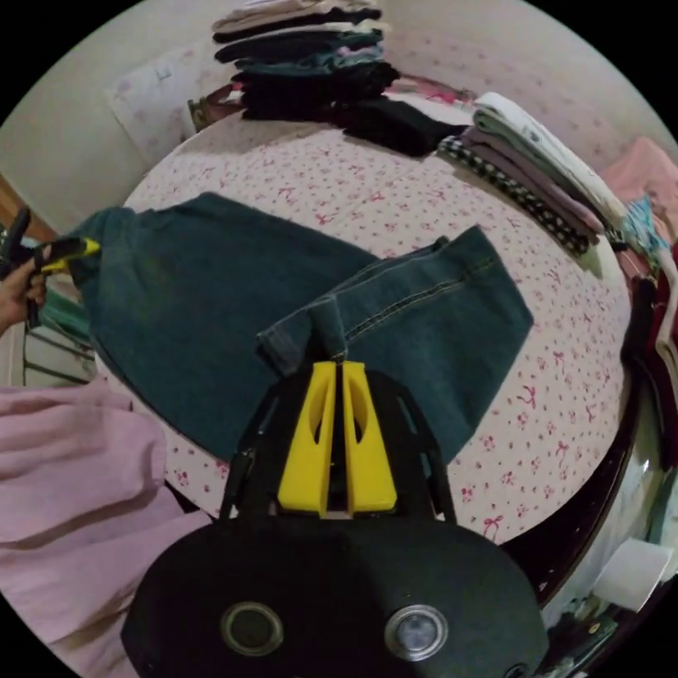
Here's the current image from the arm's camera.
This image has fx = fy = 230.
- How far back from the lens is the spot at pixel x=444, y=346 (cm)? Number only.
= 22.9
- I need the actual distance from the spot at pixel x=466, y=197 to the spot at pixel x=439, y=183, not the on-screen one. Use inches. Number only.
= 2.2
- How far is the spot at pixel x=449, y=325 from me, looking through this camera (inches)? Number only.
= 9.3
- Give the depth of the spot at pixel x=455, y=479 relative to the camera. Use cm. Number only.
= 19.1
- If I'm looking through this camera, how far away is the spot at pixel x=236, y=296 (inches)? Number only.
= 10.3
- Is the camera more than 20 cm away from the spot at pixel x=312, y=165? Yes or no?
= Yes.
